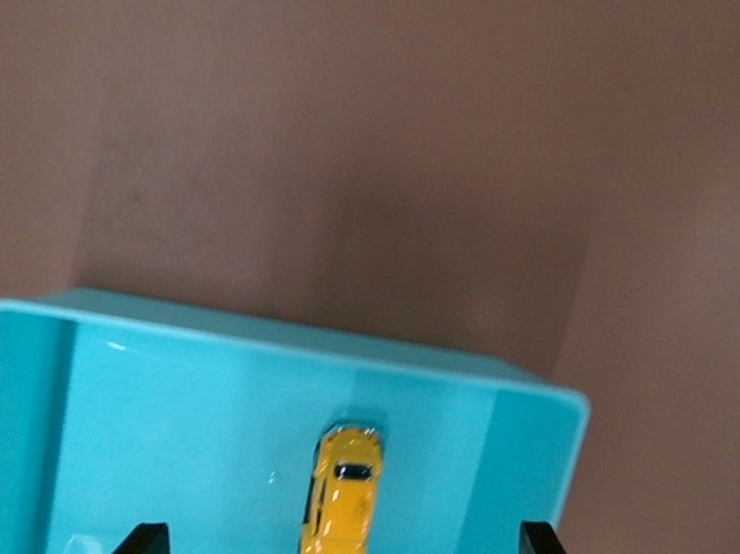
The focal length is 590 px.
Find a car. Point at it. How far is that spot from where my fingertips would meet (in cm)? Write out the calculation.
Where the fingertips would meet: pixel (345, 534), depth ≈ 16.4 cm
Car: pixel (344, 498), depth ≈ 38.8 cm
Ahead = object depth - fingertip depth = 38.8 - 16.4 = 22.4 cm
Right of the fingertips ≈ -1.5 cm
Down from the fingertips ≈ 6.1 cm
Total distance = sqrt(ahead^2 + right^2 + down^2) = sqrt(22.4^2 + (-1.5)^2 + 6.1^2) = 23.3 cm
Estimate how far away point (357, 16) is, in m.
0.37
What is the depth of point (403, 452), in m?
0.43
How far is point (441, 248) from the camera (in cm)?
41.0
